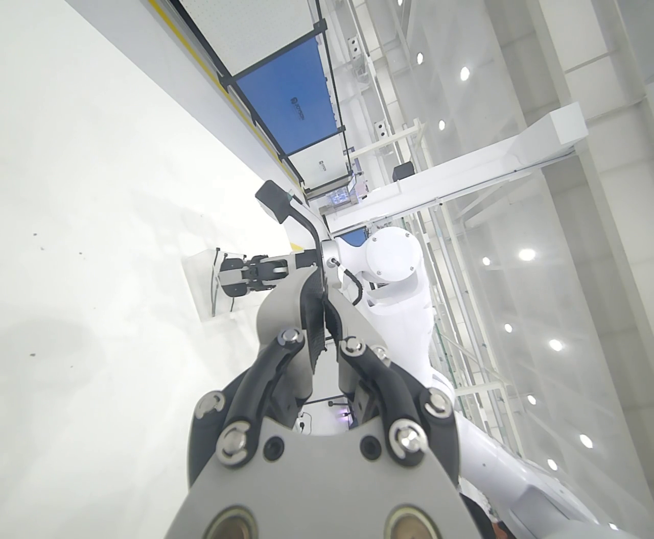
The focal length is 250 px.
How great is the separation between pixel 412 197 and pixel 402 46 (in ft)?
11.70

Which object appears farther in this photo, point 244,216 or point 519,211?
point 519,211

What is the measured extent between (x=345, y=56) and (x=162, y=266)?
5.97m

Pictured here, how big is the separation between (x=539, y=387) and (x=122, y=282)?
5.32 meters

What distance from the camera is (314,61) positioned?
1.93 m

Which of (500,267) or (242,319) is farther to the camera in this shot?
(500,267)

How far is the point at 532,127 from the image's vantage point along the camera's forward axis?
2.46 meters

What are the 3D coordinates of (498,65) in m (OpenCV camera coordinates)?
(2.232, -2.817, 2.847)

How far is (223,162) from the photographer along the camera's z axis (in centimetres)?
49.4

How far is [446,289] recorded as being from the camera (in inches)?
214.17

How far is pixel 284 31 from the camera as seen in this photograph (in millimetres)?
1665

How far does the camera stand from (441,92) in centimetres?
403.2

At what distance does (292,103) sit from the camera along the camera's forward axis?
224.9 cm

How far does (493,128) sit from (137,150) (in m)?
4.44

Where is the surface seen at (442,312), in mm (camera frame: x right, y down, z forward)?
(2916, 679, 5638)

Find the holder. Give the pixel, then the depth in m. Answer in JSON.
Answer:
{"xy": [202, 285], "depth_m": 0.338}

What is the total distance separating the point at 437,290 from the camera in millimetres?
5591

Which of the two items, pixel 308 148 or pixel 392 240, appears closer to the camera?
pixel 392 240
